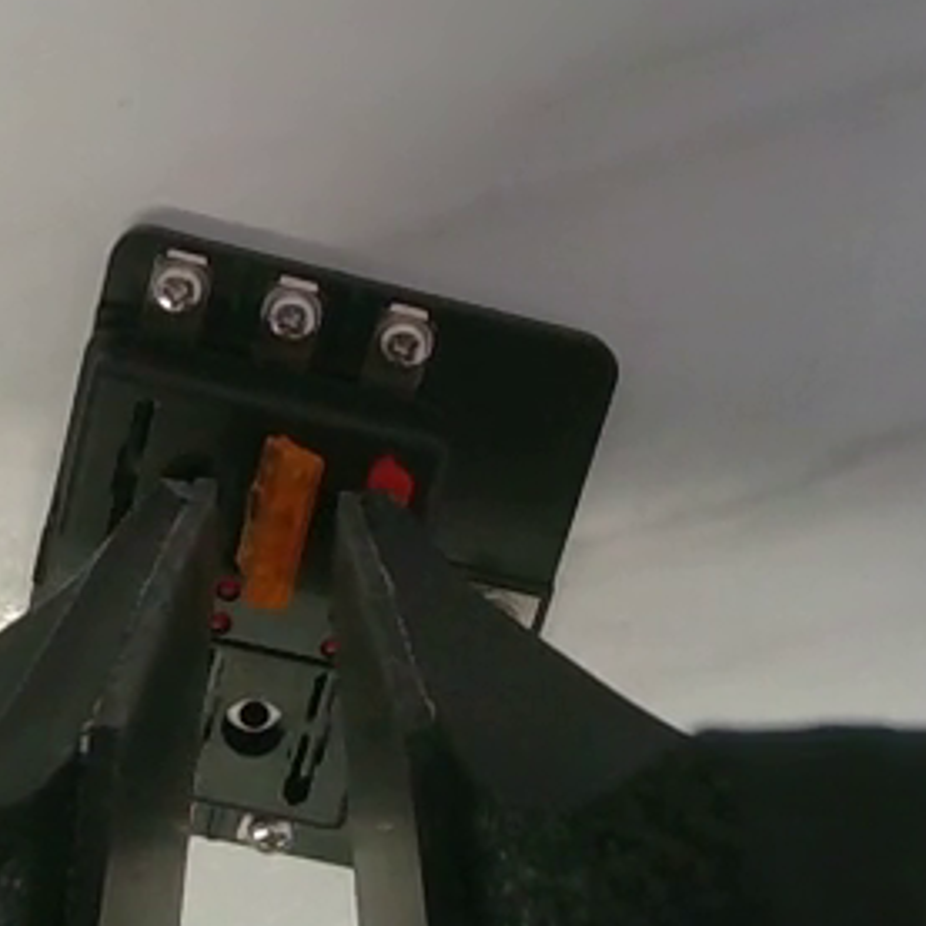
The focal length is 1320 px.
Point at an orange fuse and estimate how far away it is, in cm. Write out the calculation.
Location: (289, 516)
Opposite edges: (256, 605), (297, 443)
Size in the image = √((297 − 256)² + (605 − 443)²) = 167 px
True size ≈ 2.3 cm
Depth = focal length × true size / size in the image = 1320 × 2.3 / 167 = 18.2 cm
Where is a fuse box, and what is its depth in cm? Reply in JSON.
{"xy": [339, 382], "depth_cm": 17.6}
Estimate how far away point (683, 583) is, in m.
0.191
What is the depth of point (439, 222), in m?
0.179
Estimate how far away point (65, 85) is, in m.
0.174
